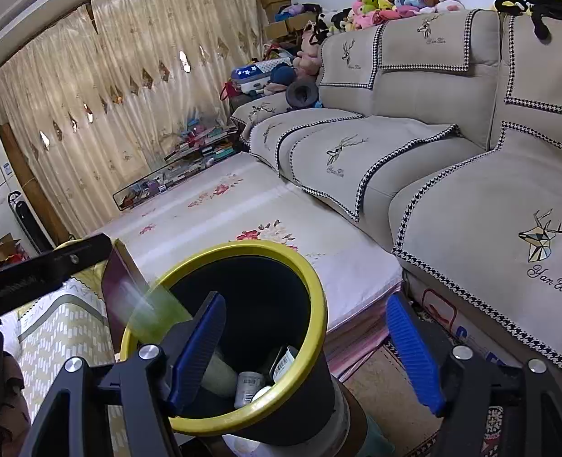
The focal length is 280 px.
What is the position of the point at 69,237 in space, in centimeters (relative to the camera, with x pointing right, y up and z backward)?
(-219.3, -9.3, -226.0)

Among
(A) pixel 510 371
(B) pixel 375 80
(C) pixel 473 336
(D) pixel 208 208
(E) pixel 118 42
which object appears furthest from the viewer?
(E) pixel 118 42

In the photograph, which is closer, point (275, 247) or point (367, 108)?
point (275, 247)

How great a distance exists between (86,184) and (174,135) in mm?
1055

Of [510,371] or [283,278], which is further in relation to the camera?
[283,278]

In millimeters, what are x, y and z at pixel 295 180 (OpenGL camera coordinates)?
(70, 233, -1343)

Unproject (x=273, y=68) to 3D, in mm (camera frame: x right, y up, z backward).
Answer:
(-77, 1241, -1923)

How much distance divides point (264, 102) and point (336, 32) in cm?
75.1

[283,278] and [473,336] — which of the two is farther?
[473,336]

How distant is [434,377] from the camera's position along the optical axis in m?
0.064

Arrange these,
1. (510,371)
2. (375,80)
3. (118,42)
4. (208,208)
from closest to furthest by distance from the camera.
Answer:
(510,371) → (375,80) → (208,208) → (118,42)

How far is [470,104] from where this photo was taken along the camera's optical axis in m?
0.815

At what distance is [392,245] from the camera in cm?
79.3

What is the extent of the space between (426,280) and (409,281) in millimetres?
150

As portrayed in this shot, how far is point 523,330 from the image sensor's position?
1.134 ft

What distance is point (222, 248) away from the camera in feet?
1.101

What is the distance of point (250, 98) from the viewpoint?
201.1cm

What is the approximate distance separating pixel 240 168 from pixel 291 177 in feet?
2.401

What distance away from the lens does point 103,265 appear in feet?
1.468

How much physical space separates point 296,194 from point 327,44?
3.807 feet

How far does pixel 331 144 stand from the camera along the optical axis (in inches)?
41.76

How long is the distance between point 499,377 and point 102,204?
308.1cm

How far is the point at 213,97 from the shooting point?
2.471m
